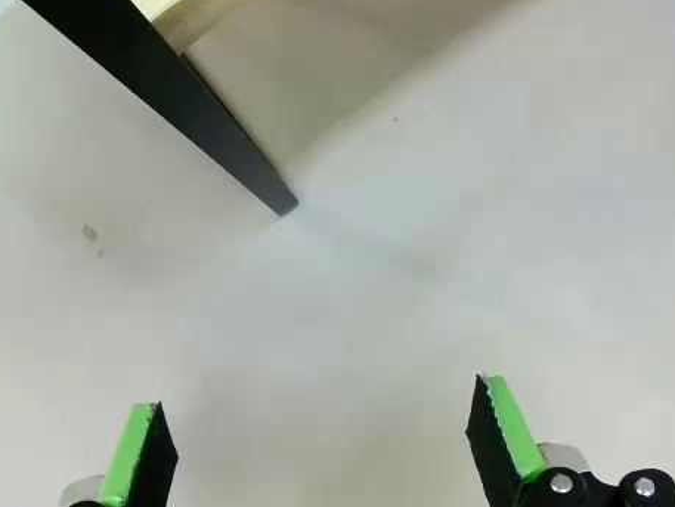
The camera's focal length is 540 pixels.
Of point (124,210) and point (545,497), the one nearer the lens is point (545,497).
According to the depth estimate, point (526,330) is 23.1 cm from the camera.
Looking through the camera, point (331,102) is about 24.7 cm away.
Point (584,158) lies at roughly 23.7 cm from the camera.
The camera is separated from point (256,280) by 24.0 cm.
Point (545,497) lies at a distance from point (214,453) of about 18.0 cm.
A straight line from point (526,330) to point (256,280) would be 12.5 cm long.
